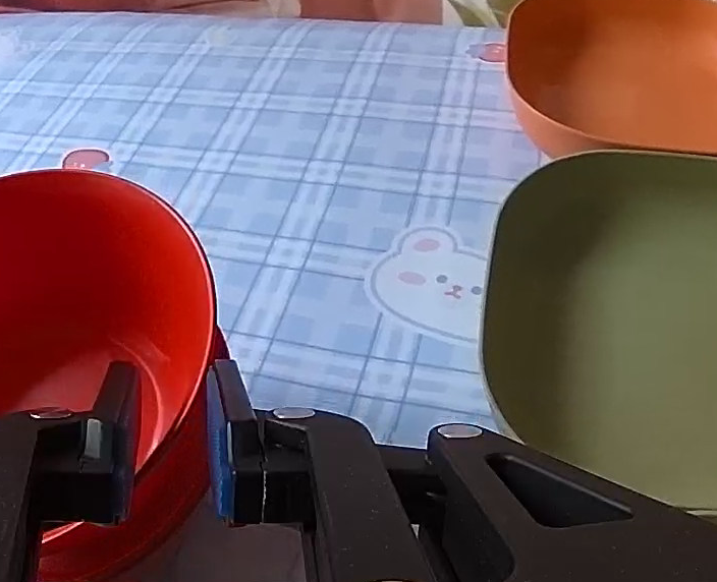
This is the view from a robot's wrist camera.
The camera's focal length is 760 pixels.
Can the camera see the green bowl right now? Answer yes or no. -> Yes.
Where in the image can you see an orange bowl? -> (x=656, y=73)
